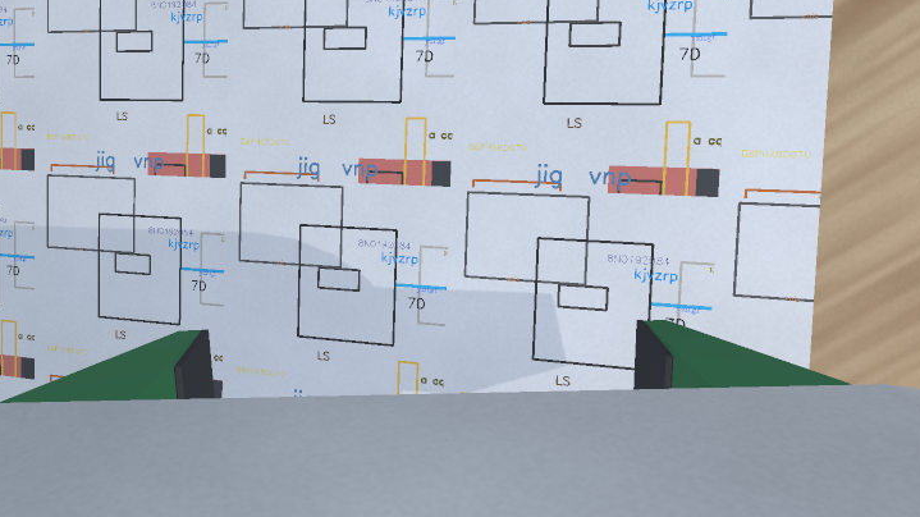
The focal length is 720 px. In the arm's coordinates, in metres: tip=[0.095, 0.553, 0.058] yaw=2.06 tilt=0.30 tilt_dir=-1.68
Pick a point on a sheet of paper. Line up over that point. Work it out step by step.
Sheet of paper: pixel (394, 137)
Where the gripper would land: (450, 333)
Offset right in the image: about -0.012 m
Offset up in the image: about 0.045 m
Image right, in the arm's axes = (cos(yaw), sin(yaw)) = (cos(2.06), sin(2.06)) = (-0.470, 0.883)
Image up, in the arm's axes = (-sin(yaw), cos(yaw)) = (-0.883, -0.470)
Move = offset right * image right + offset up * image up = -0.012 * (-0.470, 0.883) + 0.045 * (-0.883, -0.470) = (-0.034, -0.032) m
Target = tip + move = (0.095, 0.553) + (-0.034, -0.032) = (0.061, 0.521) m
Length of the move = sqrt((-0.034)^2 + (-0.032)^2) = 0.047 m
Lined up before the move (within 0.02 m)? 0.047 >= 0.02, so no
